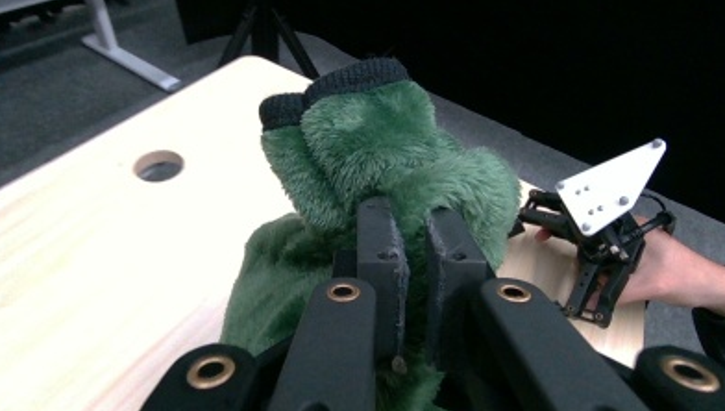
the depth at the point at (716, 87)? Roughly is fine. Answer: 1.09 m
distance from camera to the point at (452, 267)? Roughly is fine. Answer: 0.08 m
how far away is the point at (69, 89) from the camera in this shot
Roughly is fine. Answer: 1.48 m
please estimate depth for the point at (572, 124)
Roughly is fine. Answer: 1.34 m
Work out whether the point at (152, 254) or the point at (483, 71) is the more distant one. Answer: the point at (483, 71)
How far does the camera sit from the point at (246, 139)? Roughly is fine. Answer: 0.48 m
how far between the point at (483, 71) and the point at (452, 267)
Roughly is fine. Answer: 1.41 m
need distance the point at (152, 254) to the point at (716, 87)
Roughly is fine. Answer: 1.42 m
